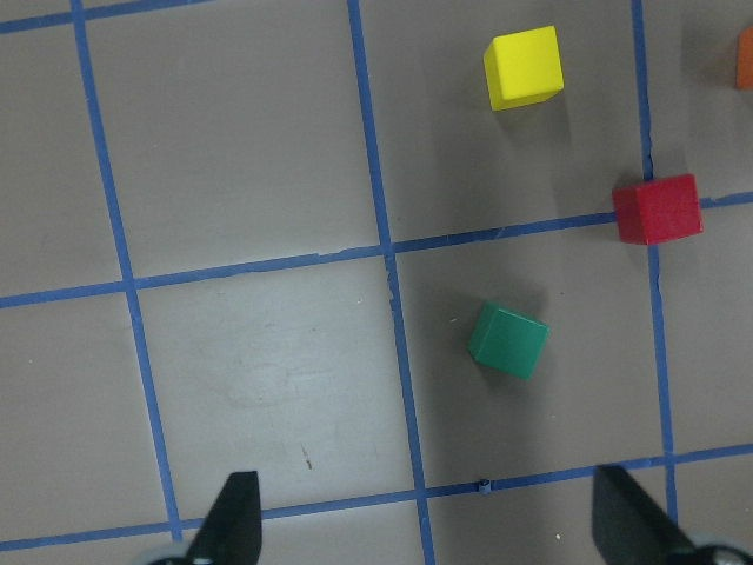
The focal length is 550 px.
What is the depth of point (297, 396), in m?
0.513
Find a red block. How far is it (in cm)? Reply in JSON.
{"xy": [657, 211], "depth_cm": 44.4}
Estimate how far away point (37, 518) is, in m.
0.528
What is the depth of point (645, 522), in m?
0.115
